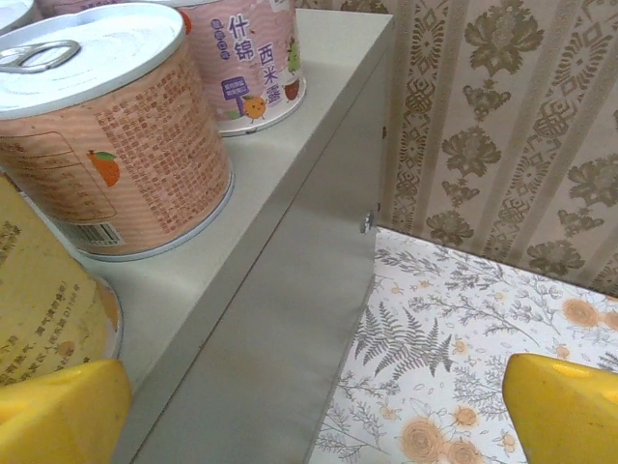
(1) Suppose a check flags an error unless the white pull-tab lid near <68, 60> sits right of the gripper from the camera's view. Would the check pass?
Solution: no
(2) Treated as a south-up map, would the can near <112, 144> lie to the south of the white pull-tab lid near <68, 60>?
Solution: no
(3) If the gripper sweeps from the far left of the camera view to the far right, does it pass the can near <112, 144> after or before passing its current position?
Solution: before
